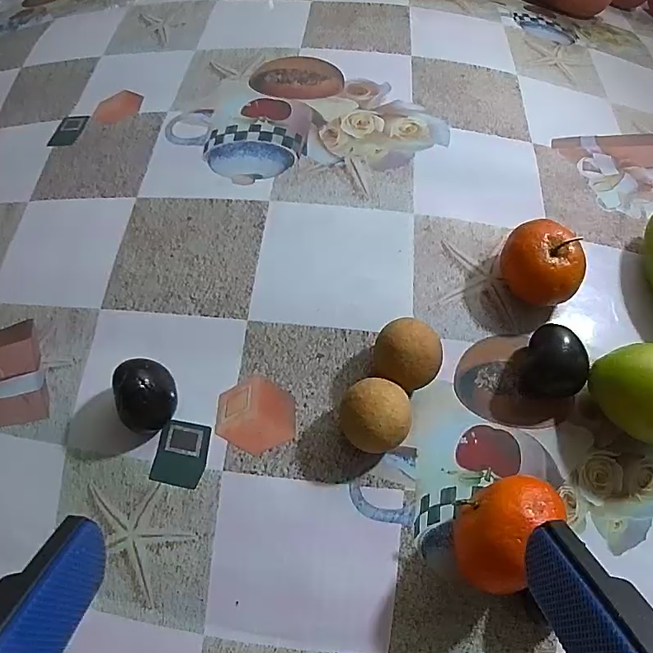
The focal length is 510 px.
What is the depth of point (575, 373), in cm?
17.3
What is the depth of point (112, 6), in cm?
28.8
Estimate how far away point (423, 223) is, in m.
0.22
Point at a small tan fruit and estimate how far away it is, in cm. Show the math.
Pixel: (377, 407)
Edge pixels: (375, 377), (375, 453)
Apparent size = 453 - 377 = 76 px
Physical size ≈ 2.6 cm
Depth = focal length × physical size / apparent size = 510 × 2.6 / 76 = 17.4 cm
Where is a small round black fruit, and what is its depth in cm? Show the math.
Pixel: (143, 384)
Edge pixels: (144, 358), (144, 432)
Apparent size = 432 - 358 = 74 px
Physical size ≈ 2.7 cm
Depth = focal length × physical size / apparent size = 510 × 2.7 / 74 = 18.6 cm
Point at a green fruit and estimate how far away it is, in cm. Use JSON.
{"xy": [647, 388], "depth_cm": 15.8}
